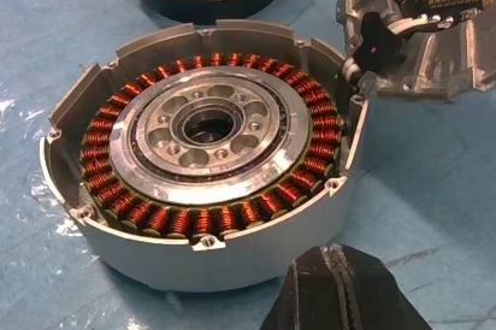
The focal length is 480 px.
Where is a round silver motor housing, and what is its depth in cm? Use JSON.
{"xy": [251, 255], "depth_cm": 12.2}
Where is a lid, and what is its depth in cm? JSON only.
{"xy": [446, 15], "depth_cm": 13.0}
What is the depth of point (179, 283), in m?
0.128
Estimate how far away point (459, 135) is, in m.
0.175
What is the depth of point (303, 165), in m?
0.137
